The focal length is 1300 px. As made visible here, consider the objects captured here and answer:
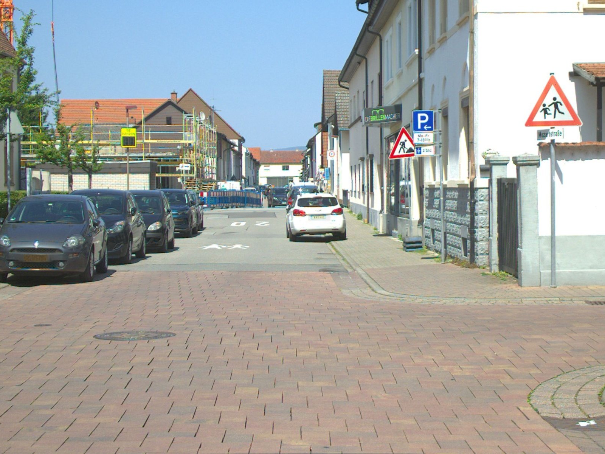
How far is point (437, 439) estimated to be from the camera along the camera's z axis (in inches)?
324

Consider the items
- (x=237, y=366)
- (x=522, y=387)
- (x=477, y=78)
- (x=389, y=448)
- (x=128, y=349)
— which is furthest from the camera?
(x=477, y=78)

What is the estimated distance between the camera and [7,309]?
17028 millimetres

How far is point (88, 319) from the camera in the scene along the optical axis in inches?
594

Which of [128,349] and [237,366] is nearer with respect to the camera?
[237,366]

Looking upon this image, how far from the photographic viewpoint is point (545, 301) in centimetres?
1718

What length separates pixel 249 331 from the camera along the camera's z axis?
13242 millimetres

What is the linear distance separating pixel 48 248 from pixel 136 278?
185 centimetres

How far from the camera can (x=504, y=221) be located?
21.3m

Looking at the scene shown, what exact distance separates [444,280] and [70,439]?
1303 centimetres

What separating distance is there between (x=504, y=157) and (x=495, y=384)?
11.3m

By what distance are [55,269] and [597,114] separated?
9.70 meters

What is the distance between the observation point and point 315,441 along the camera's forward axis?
8.03 metres

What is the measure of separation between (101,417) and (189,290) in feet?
34.9

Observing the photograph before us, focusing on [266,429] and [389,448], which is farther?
[266,429]

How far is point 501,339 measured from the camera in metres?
12.6

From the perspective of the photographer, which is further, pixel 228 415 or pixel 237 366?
pixel 237 366

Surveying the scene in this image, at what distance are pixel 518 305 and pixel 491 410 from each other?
25.2 feet

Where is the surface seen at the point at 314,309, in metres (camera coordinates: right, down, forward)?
(0.14, 1.01, 16.02)

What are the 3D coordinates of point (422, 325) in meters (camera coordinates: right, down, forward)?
(1.26, 1.03, 13.59)

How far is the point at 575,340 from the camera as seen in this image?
12561mm

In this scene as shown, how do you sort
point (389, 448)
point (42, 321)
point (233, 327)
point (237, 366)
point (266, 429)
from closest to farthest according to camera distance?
point (389, 448) < point (266, 429) < point (237, 366) < point (233, 327) < point (42, 321)

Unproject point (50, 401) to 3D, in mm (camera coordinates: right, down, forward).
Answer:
(-1828, 1262, 9444)
